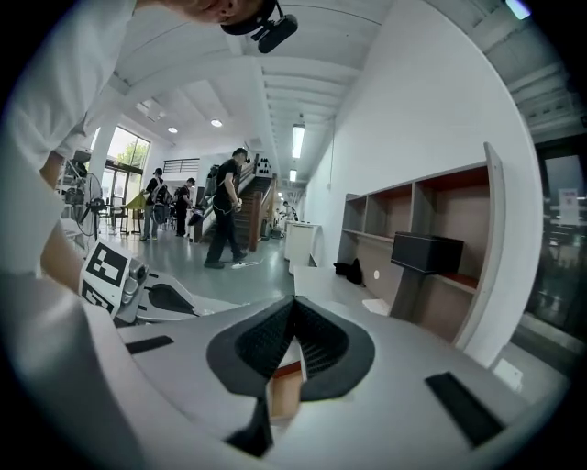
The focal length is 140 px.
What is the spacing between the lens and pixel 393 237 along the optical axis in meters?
0.61

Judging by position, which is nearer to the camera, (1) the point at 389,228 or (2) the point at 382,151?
(1) the point at 389,228

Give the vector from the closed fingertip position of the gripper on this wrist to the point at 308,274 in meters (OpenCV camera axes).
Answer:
(0.092, 0.268, 0.837)

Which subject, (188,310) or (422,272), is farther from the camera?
(422,272)

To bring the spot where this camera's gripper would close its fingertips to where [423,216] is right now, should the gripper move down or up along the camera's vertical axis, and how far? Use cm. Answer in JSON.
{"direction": "up", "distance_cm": 9.9}

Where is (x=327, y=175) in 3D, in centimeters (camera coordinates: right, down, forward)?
(52.2, -89.4, 219.4)

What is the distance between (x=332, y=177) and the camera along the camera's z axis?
1.90m

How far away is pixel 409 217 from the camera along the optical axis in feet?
1.72

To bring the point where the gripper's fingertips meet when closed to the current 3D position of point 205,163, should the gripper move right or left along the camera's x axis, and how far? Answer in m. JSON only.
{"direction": "left", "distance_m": 2.246}

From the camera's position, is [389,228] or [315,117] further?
[315,117]

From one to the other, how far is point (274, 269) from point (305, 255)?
547 mm

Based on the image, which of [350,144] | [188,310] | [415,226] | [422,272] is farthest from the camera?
[350,144]

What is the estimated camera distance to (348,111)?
133.7 cm

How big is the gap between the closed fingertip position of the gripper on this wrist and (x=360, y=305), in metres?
0.67

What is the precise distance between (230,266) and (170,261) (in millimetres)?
991

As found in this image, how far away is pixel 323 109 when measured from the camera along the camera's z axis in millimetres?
1839

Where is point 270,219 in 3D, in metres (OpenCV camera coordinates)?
(-0.824, -0.296, 4.252)

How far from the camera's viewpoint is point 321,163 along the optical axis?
108.36 inches

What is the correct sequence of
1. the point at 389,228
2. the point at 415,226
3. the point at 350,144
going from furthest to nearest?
the point at 350,144 → the point at 389,228 → the point at 415,226

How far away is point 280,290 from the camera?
152.9cm

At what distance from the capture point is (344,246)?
3.388 ft

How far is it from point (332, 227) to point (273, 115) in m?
2.27

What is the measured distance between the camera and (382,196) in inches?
26.34

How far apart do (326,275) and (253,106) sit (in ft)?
8.28

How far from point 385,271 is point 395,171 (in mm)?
550

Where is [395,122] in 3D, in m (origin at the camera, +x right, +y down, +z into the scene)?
(0.582, -0.627, 0.584)

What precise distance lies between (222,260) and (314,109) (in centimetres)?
295.9
